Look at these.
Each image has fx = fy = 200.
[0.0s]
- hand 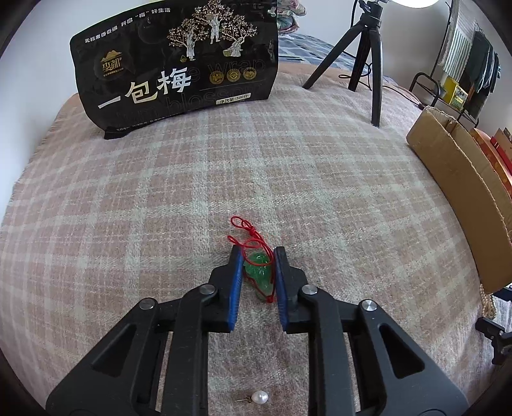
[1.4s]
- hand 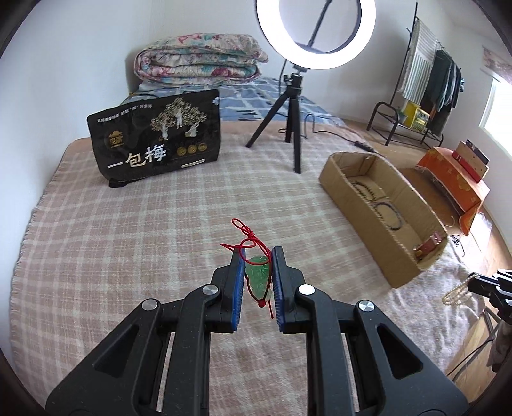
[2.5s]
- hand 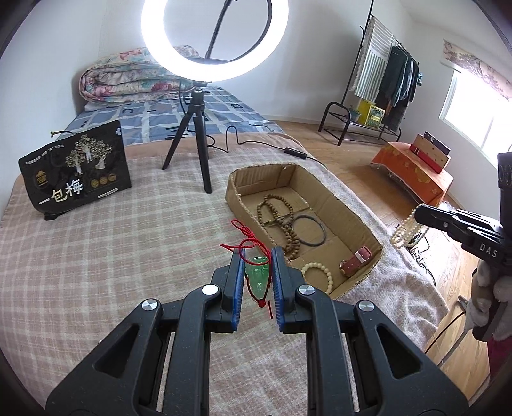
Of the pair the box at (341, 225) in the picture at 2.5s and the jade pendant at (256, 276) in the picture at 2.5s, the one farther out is the box.
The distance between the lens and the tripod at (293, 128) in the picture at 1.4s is 373 millimeters.
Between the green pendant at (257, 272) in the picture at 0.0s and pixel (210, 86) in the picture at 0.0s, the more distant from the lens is pixel (210, 86) in the picture at 0.0s.
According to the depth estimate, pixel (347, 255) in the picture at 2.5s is 322 millimeters from the camera.
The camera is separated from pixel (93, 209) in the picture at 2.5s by 280 millimeters.
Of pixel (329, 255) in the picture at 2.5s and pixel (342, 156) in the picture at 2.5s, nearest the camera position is pixel (329, 255) in the picture at 2.5s.
